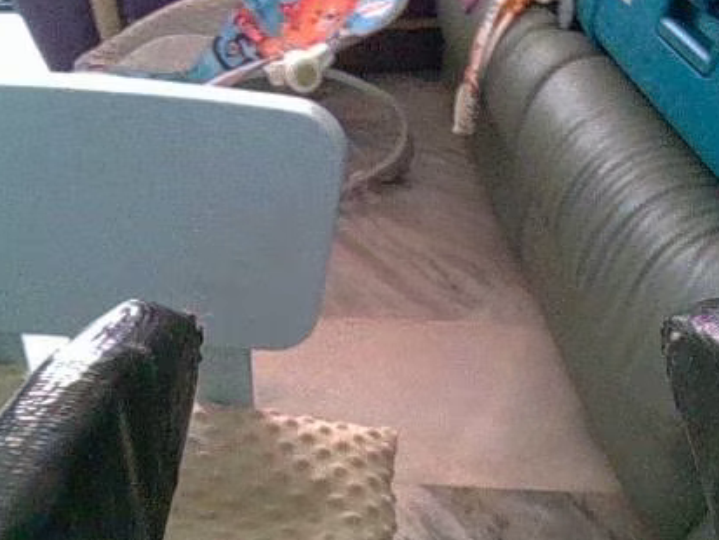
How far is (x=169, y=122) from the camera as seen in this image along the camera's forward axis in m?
0.466

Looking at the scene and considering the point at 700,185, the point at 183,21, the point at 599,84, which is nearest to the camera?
the point at 700,185

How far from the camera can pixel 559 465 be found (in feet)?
3.316

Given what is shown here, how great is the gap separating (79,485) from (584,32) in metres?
1.108

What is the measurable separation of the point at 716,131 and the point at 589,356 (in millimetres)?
319

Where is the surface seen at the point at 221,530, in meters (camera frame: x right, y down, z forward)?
(-0.093, 0.177, 0.492)

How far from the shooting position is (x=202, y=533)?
0.487 metres

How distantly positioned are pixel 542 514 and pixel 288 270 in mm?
629

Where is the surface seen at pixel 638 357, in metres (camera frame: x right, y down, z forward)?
(0.295, 0.091, 0.743)

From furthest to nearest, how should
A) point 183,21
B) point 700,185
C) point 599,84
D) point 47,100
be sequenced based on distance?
point 183,21 → point 599,84 → point 700,185 → point 47,100

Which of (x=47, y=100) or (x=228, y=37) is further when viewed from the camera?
(x=228, y=37)

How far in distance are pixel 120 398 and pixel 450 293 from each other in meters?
1.218

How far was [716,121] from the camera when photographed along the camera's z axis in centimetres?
72.4

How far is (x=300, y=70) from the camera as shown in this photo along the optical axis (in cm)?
126.7

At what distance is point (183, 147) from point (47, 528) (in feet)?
1.422

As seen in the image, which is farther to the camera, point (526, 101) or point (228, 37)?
point (228, 37)

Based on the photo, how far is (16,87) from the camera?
46.3cm

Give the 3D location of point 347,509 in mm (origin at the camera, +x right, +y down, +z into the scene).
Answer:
(-8, 173, 519)

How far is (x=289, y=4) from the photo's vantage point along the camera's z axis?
1.536 m

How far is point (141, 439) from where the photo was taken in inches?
3.21

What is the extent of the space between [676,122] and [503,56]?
16.14 inches

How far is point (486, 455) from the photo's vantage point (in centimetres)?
102.9

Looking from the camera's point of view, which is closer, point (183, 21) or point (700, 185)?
point (700, 185)
